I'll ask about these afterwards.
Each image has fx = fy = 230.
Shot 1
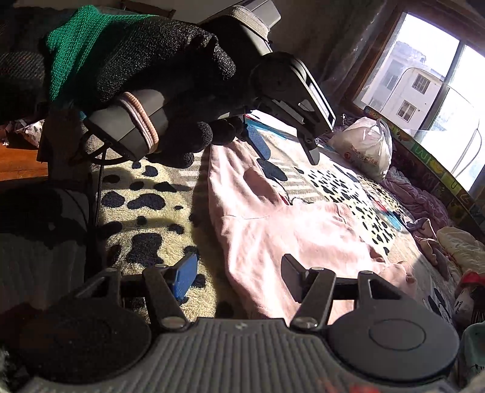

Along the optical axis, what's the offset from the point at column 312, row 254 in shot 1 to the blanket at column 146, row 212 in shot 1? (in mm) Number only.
-57
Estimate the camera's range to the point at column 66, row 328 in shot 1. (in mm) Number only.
42
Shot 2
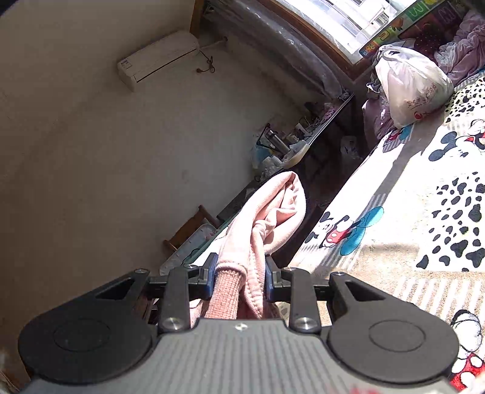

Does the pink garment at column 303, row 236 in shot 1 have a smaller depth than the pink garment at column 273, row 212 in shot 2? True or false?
false
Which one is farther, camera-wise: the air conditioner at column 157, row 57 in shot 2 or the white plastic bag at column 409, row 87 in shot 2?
air conditioner
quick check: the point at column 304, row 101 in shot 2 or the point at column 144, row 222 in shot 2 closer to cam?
point at column 144, row 222 in shot 2
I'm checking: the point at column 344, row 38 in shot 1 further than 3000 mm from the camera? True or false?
false
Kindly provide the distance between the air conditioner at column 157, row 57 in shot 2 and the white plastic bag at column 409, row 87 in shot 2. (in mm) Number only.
1986
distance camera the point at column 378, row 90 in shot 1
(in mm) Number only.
1547
